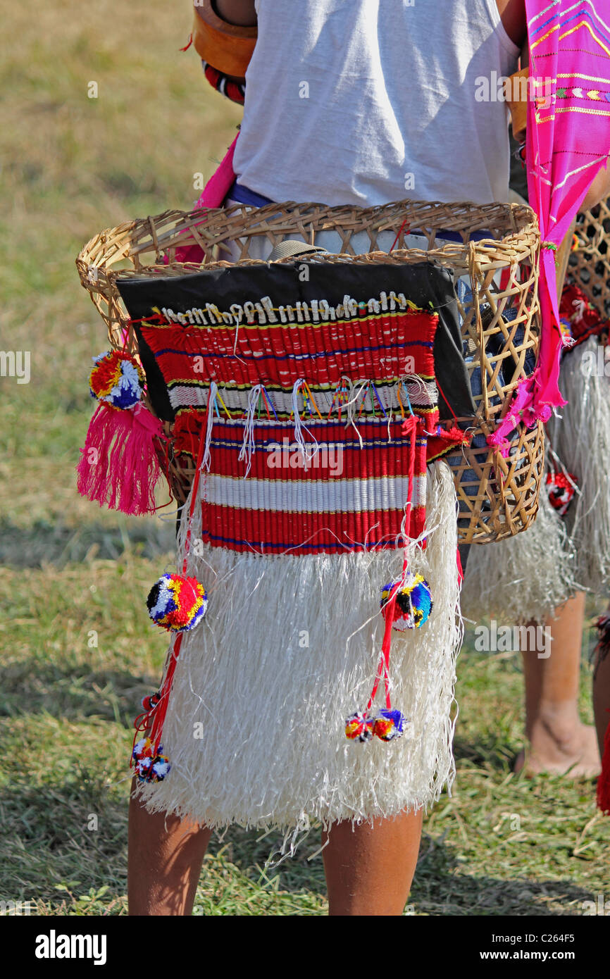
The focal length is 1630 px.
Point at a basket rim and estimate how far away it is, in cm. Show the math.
Location: (308, 218)
Edges: (80, 250), (534, 218)
Size in the image = sqrt((534 - 80)^2 + (250 - 218)^2) = 455 px
Real size: about 58.7 cm
Distance = focal length * real size / size in the image = 1630 * 58.7 / 455 = 210.3 cm
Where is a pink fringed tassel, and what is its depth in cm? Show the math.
Location: (120, 459)
Edges: (120, 509), (122, 410)
Size in the image = sqrt((122 - 120)^2 + (509 - 410)^2) = 99 px
Real size: about 12.6 cm
Distance = focal length * real size / size in the image = 1630 * 12.6 / 99 = 207.5 cm
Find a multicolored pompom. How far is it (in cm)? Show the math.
Location: (177, 603)
Edges: (146, 601), (206, 604)
Size in the image = sqrt((206 - 146)^2 + (604 - 601)^2) = 60 px
Real size: about 7.3 cm
Distance = focal length * real size / size in the image = 1630 * 7.3 / 60 = 198.3 cm
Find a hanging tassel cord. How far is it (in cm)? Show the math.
Location: (163, 695)
Edges: (152, 751), (210, 389)
Size in the image = sqrt((210 - 152)^2 + (751 - 389)^2) = 367 px
Real size: about 45.7 cm
Distance = focal length * real size / size in the image = 1630 * 45.7 / 367 = 203.0 cm
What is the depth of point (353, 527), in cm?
194.9
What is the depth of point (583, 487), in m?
2.578
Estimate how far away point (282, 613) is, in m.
1.974
